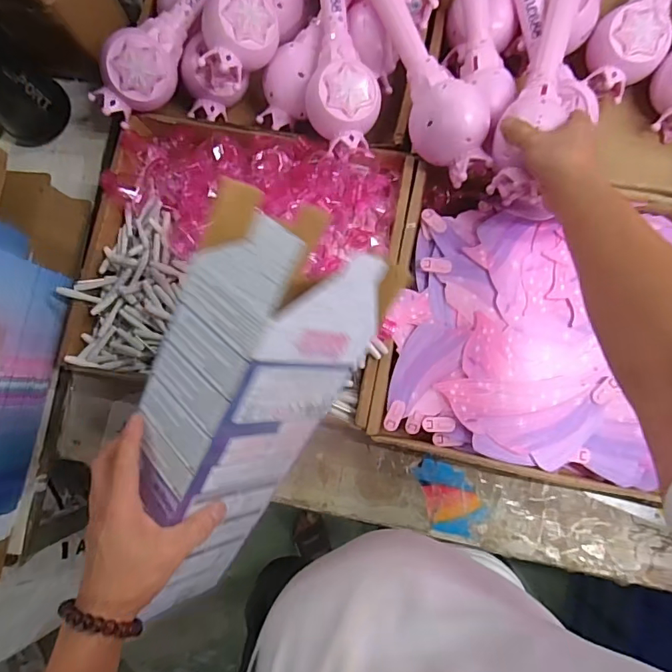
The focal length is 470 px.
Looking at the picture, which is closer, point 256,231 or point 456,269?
point 256,231

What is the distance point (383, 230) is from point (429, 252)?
0.204ft

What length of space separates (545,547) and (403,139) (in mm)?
516

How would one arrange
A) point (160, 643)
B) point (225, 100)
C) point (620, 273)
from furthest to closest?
point (160, 643) > point (225, 100) > point (620, 273)

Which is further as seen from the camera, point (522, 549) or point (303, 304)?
point (522, 549)

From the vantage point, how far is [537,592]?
1234mm

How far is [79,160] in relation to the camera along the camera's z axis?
655 millimetres

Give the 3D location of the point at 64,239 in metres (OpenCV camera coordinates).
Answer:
(-0.348, -0.124, 0.591)

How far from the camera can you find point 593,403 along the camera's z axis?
0.538m

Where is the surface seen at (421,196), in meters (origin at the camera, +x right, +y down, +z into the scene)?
(0.105, -0.172, 0.577)

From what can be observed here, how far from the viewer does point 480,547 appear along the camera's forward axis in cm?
56.2

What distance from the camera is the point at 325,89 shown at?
1.745 feet

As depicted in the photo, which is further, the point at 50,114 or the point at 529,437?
the point at 50,114

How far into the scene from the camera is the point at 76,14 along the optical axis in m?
0.559

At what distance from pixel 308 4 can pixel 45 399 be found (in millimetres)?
621

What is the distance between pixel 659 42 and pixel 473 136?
27.9 cm

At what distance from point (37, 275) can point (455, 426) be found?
529 mm

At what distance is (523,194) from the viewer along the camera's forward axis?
540 millimetres

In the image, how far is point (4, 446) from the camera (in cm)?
55.1

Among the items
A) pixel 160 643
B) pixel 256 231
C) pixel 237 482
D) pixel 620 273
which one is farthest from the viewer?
pixel 160 643

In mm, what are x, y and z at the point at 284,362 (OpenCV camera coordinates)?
(-37, 19, 330)

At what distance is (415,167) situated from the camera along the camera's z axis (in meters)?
0.583

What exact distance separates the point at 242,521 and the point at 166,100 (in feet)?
1.683
